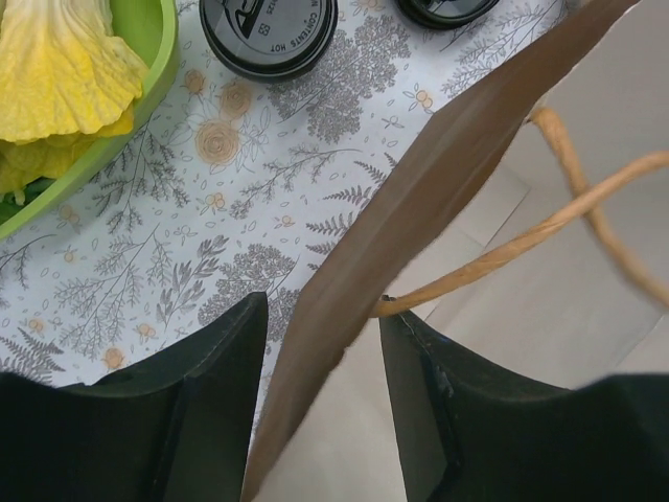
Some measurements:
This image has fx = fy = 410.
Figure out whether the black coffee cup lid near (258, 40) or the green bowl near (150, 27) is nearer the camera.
The black coffee cup lid, it seems.

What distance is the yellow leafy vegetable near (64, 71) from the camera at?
It's about 247 mm away.

